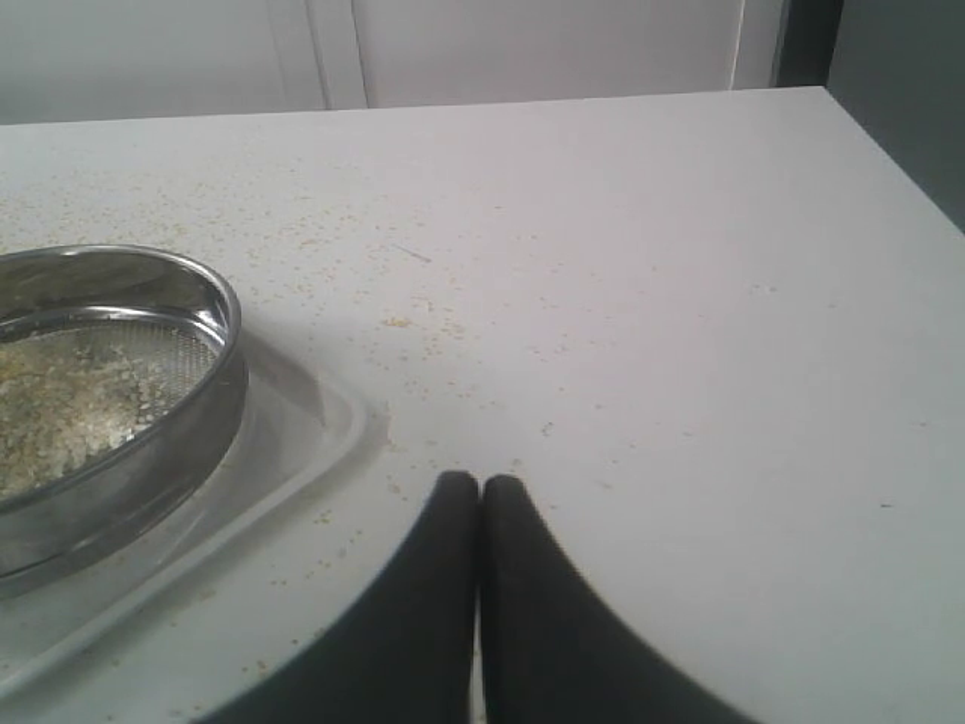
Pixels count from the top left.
Query: The tray @ (303, 430) within 0.18m of the fingers' ends? (yes/no)
Result: No
Query: The sieve @ (189, 415) within 0.1m of the fingers' ends? (yes/no)
Result: No
Query: The grains @ (61, 398) within 0.7m of the fingers' ends? (yes/no)
Result: Yes
